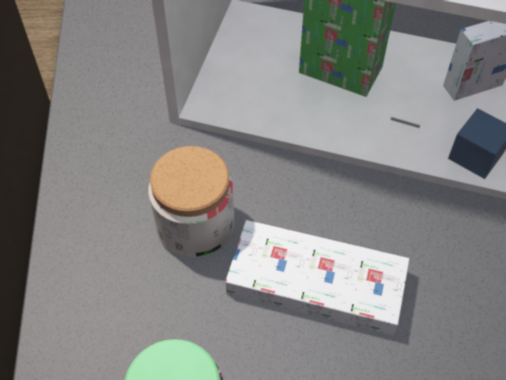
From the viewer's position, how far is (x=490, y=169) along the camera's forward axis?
82.7 cm

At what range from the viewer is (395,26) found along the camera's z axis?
0.991 metres

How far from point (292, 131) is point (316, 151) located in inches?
1.50

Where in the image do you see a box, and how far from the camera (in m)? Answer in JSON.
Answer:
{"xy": [477, 60], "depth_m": 0.847}

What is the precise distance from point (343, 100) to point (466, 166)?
0.170m

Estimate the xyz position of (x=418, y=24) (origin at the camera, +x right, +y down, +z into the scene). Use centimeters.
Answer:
(22.6, -22.6, 99.4)

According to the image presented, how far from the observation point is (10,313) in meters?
1.426

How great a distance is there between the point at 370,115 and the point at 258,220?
197 mm

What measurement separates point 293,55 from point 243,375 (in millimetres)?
428

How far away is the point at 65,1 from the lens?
1.019 meters

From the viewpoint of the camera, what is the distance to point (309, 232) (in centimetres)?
80.8

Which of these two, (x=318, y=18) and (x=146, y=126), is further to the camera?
(x=146, y=126)

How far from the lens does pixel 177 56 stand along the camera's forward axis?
0.821 metres

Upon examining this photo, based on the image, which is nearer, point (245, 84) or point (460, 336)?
point (460, 336)

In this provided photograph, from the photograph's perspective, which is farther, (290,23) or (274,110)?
(290,23)

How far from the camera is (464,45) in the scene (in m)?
0.837

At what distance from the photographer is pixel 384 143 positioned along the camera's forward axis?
86.2 cm

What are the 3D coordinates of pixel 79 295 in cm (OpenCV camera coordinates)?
(-18.3, 11.1, 76.5)
